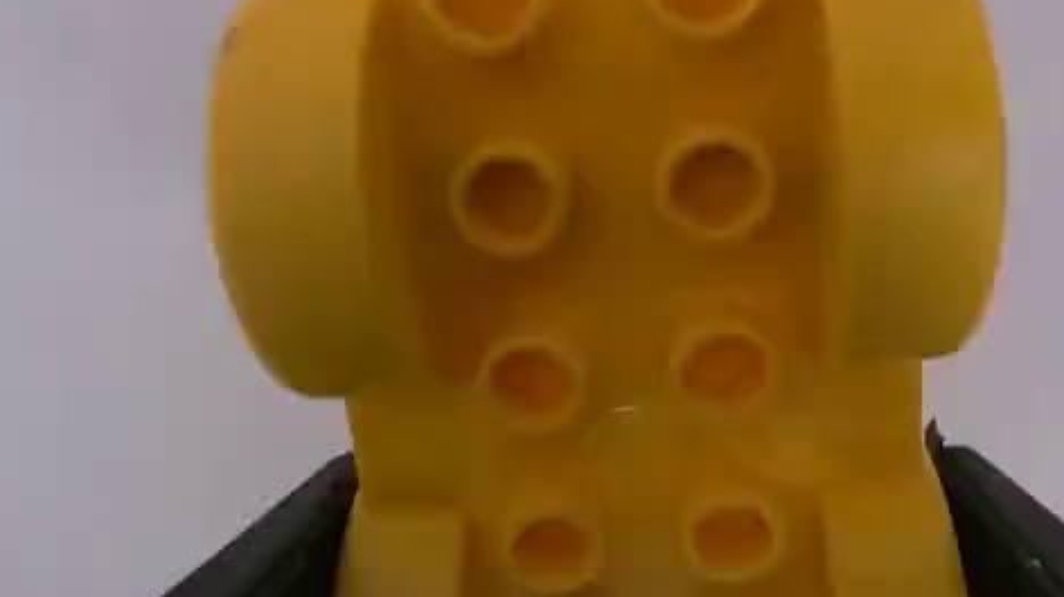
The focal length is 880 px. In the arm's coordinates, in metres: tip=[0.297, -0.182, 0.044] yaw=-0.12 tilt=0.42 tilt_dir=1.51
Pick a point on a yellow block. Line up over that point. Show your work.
Yellow block: pixel (614, 284)
Spot straight below the gripper: (657, 499)
Gap right in the picture ≈ -0.003 m
Gap up in the picture ≈ 0.027 m
Picture right, in the arm's axes = (cos(yaw), sin(yaw)) = (cos(-0.12), sin(-0.12)) = (0.993, -0.120)
Picture up, in the arm's axes = (-sin(yaw), cos(yaw)) = (0.120, 0.993)
Move = gap right × picture right + gap up × picture up = -0.003 × (0.993, -0.120) + 0.027 × (0.120, 0.993) = (0.000, 0.027) m
Goal = tip + move = (0.297, -0.182) + (0.000, 0.027) = (0.297, -0.155) m
Length of the move = √(0.000² + 0.027²) = 0.027 m
Lined up before moving (within 0.02 m)? 0.027 ≥ 0.02, so no
